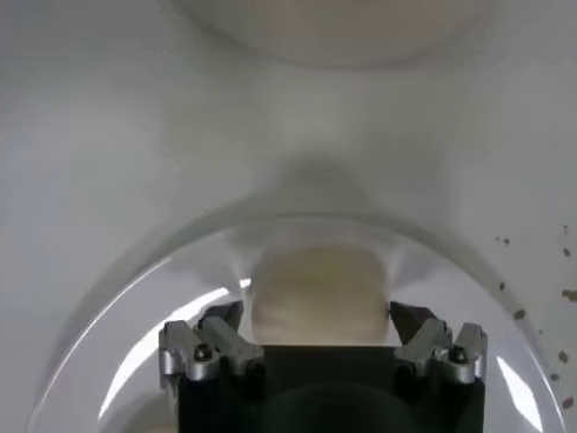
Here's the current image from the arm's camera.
Prompt: Please estimate how far point (467,159) lies from point (509,68). [mm]
Response: Approx. 76 mm.

Prompt: How much extra distance from the camera does point (190,31) have compared with point (94,326) in mm?
Response: Approx. 43 mm.

Prompt: Determine the distance from point (404,364) to point (505,408). [mm]
Response: Approx. 142 mm.

Prompt: If you measured from the camera, would point (404,364) or point (509,68) be closer?
Response: Point (404,364).

Prompt: Work out how far point (505,408) is from the camera's viewpoint. [mm]
Response: Approx. 236 mm.

Prompt: What is the direct line distance between point (94,326) and point (182,178) in mm?
Response: Approx. 105 mm.

Prompt: Is the gap between the camera and point (182,178) smaller than 400 mm?
Response: Yes.

Prompt: Give me the range from the camera to point (467,159). [mm]
Response: Approx. 261 mm.

